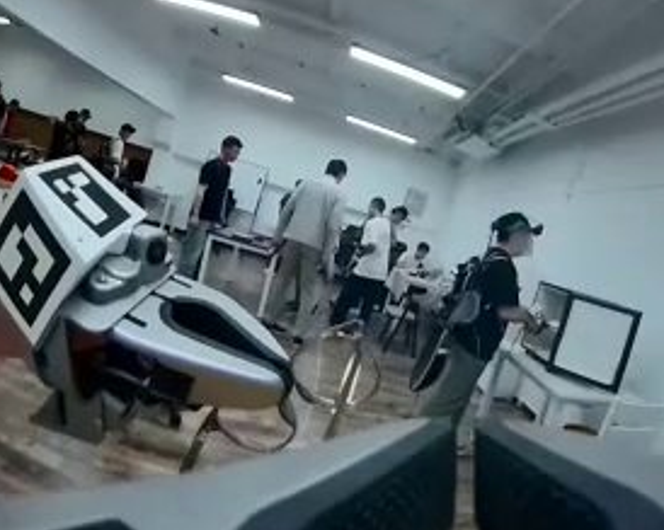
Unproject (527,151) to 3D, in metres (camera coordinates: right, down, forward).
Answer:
(2.497, -1.526, 4.186)

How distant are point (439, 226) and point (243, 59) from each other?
4.367 m

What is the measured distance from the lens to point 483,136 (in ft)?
13.938

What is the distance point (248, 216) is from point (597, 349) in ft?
17.897

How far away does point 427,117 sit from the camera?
17.514ft

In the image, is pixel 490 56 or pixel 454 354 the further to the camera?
pixel 490 56

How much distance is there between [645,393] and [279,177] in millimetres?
5591

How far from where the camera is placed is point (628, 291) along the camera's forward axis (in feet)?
6.436

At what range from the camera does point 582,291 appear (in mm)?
2474

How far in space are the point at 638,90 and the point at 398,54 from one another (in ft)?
10.792

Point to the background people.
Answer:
[316, 226]

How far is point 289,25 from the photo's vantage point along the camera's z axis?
4495 millimetres

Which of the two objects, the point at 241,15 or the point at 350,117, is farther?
the point at 350,117

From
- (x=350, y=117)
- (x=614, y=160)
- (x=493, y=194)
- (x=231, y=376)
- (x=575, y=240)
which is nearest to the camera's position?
(x=231, y=376)

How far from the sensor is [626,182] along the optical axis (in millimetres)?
2182

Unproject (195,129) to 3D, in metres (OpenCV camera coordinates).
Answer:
(-2.427, -2.239, 6.274)

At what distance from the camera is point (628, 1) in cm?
176.5

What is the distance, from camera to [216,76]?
609.8cm
